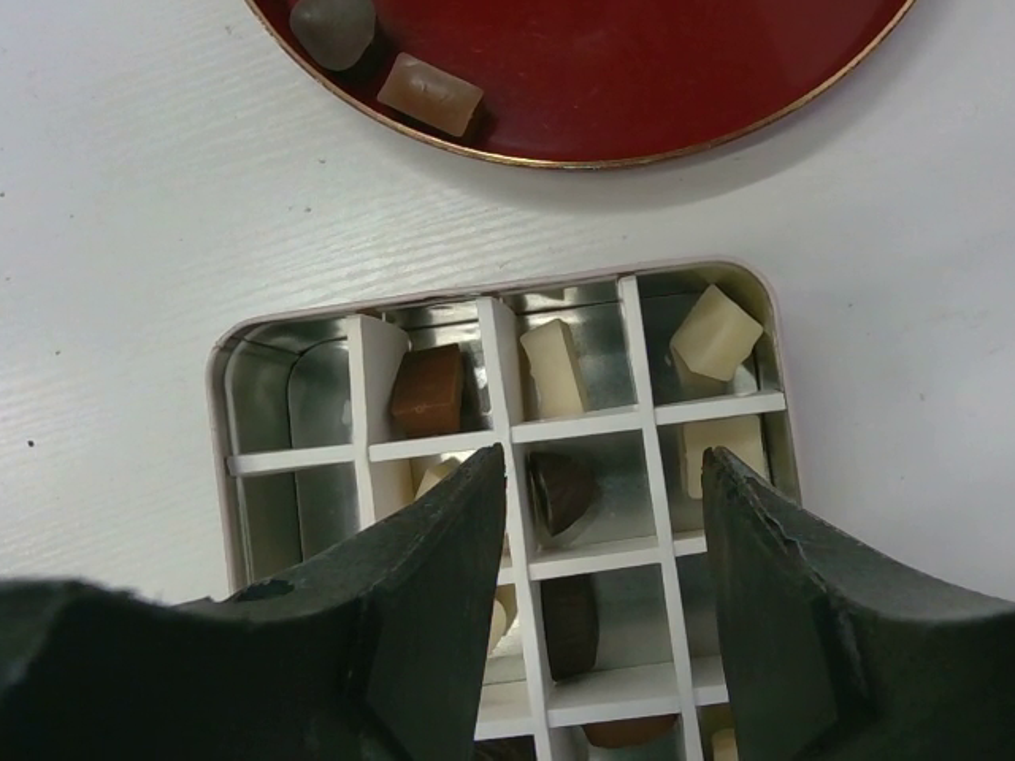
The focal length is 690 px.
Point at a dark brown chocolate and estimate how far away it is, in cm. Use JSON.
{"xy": [427, 387], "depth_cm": 23.6}
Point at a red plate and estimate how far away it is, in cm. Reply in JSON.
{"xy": [624, 83], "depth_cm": 27.1}
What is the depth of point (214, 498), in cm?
26.8
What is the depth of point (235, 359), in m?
0.22
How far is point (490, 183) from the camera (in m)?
0.27
